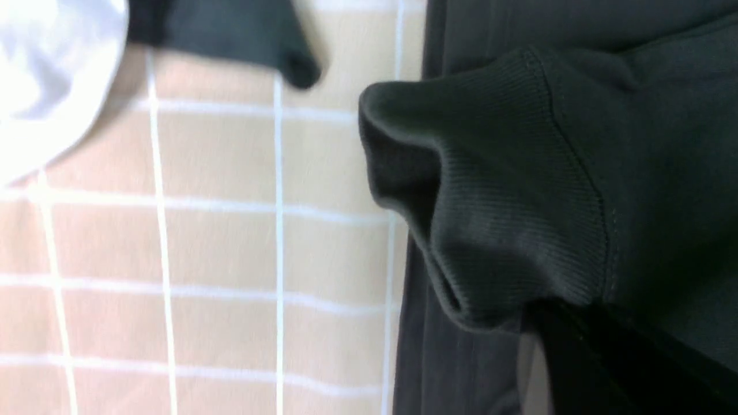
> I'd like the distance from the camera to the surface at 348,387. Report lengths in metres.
0.216 m
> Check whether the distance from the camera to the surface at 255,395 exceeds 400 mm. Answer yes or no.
no
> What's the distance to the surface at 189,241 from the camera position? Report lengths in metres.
0.202 m
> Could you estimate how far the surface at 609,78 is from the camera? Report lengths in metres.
0.162 m
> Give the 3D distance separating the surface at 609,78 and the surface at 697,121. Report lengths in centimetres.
3.5 cm
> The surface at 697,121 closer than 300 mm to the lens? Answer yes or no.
yes
